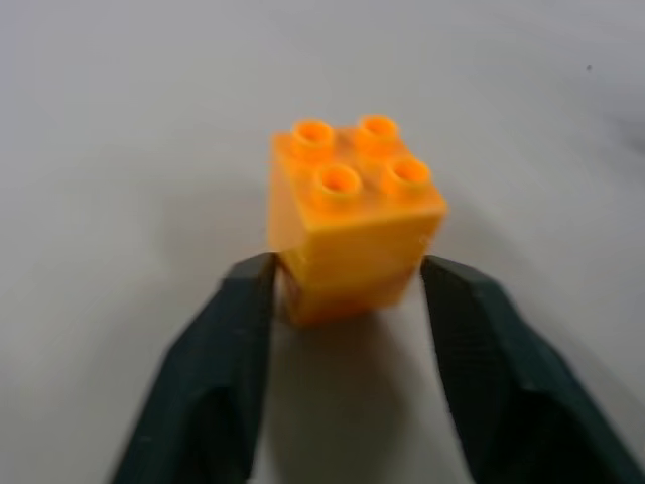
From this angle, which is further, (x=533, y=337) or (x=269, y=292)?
(x=269, y=292)

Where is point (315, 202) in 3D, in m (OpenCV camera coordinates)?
(-0.001, -0.008, 0.081)

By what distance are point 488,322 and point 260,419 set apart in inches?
1.79

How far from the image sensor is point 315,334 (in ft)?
0.327

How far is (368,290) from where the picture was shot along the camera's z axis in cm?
9.8

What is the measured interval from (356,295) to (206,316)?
0.039 metres

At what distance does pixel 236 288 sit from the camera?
0.253ft

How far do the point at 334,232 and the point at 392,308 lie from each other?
0.129ft

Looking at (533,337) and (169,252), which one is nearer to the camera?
(533,337)

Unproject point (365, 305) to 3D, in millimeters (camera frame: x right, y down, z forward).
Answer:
(11, 16, 102)

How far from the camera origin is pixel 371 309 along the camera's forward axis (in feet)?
0.344

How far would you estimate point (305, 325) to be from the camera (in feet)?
0.337

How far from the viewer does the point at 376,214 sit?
0.082 meters

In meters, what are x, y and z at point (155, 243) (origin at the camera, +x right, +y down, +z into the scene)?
(-0.046, 0.000, 0.110)

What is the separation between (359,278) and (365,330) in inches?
0.63

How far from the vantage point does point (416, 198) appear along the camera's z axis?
0.085m

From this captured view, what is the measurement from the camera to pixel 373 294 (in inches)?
3.92

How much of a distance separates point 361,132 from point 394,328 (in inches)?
1.97

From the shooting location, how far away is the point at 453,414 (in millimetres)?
78

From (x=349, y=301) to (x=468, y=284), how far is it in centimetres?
3.0
